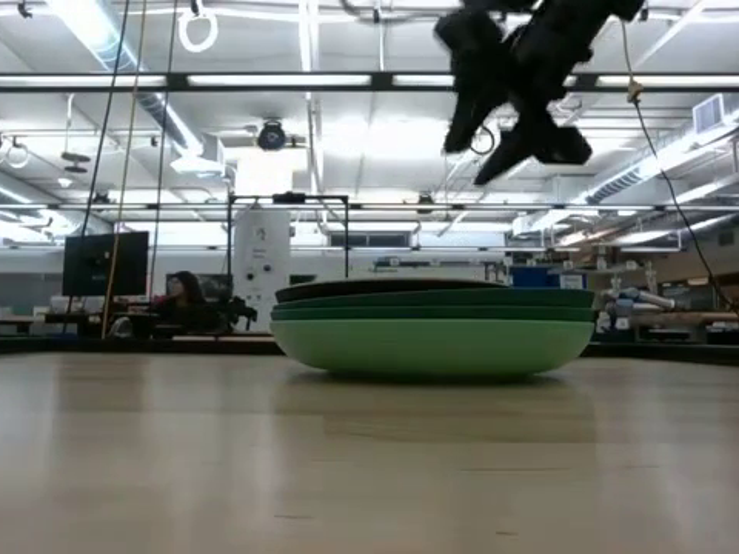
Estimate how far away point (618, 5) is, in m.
0.45
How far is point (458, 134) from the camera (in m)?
0.42
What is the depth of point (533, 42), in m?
0.42
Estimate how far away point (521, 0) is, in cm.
46.4
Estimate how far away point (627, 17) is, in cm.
45.2
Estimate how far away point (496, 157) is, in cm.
45.9
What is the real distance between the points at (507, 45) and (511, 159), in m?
0.11
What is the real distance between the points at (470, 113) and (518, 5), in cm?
13.9
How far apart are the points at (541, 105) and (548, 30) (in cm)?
6.0
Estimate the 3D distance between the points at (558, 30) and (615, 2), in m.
0.06
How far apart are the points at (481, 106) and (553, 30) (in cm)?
9.2
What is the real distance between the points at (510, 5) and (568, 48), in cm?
7.7
